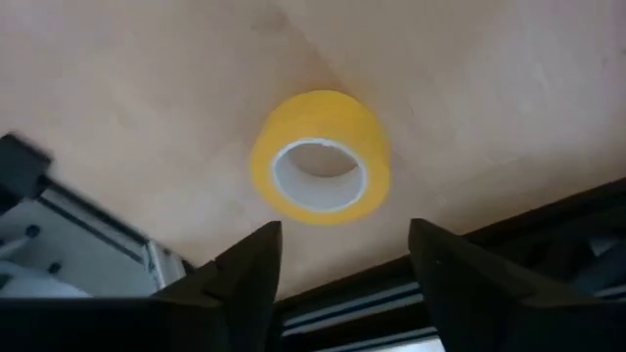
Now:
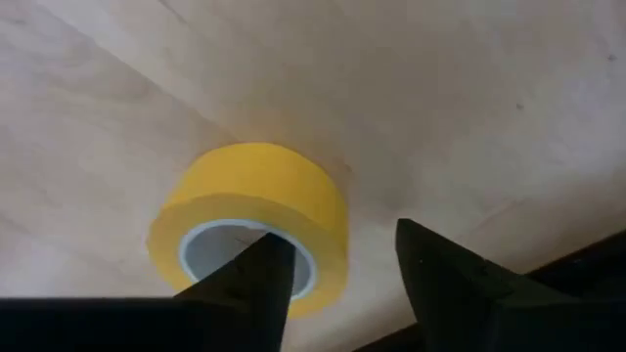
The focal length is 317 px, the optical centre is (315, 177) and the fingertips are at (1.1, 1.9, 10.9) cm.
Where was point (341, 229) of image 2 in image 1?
[386, 151]
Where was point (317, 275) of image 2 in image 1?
[367, 184]
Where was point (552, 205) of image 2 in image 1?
[546, 163]
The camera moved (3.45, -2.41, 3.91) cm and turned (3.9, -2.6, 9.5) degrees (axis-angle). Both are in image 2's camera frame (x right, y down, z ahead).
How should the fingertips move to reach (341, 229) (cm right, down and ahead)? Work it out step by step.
Same point in image 1: (386, 151)
Lens distortion: small
Corrected for the turn = (386, 151) rotated by (-3.9, 2.6, -9.5) degrees = (397, 160)
Shift in y = 160 - 229 = -69 px
Pixels from centre = 160 - 177 = -17 px
Depth = (focal length × move down - pixels from centre × move ahead) / shift = (317 × (-2.41) - (-17) × 3.91) / (-69) = (-763.97 - (-66.47)) / (-69) = -697.5 / (-69) = 10.1 cm
Right of the camera = (x - centre x) × depth / focal length = (341 - 315) × 10.1 / 317 = 0.8 cm
Down from the camera = (y - centre y) × depth / focal length = (229 - 177) × 10.1 / 317 = 1.7 cm
Offset = (right, down, depth) - fingertips = (0.8, 1.7, 10.1) - (1.1, 1.9, 10.9) = (-0.3, -0.2, -0.8) cm
Would the fingertips close on that exact spot? yes
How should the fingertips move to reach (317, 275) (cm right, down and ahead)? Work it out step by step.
Same point in image 1: (367, 184)
Lens distortion: small
Corrected for the turn = (367, 184) rotated by (-3.9, 2.6, -9.5) degrees = (384, 196)
Shift in y = 196 - 275 = -79 px
Pixels from centre = 196 - 177 = 19 px
Depth = (focal length × move down - pixels from centre × move ahead) / shift = (317 × (-2.41) - 19 × 3.91) / (-79) = (-763.97 - 74.29) / (-79) = -838.26 / (-79) = 10.6 cm
Right of the camera = (x - centre x) × depth / focal length = (317 - 315) × 10.6 / 317 = 0.1 cm
Down from the camera = (y - centre y) × depth / focal length = (275 - 177) × 10.6 / 317 = 3.3 cm
Offset = (right, down, depth) - fingertips = (0.1, 3.3, 10.6) - (1.1, 1.9, 10.9) = (-1.0, 1.4, -0.3) cm
Would the fingertips close on that exact spot? maybe
